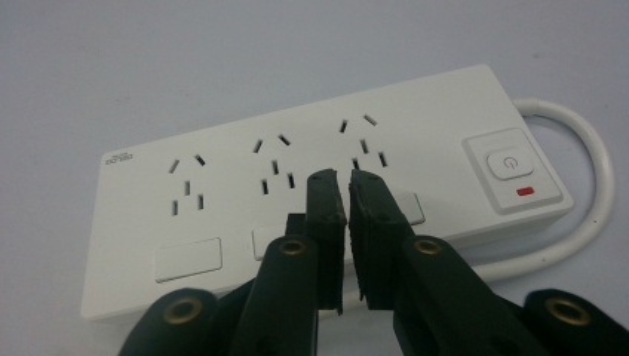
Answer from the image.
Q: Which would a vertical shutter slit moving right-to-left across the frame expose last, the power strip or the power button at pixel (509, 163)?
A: the power strip
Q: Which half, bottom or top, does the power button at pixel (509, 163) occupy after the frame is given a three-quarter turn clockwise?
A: top
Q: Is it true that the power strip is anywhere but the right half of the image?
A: yes
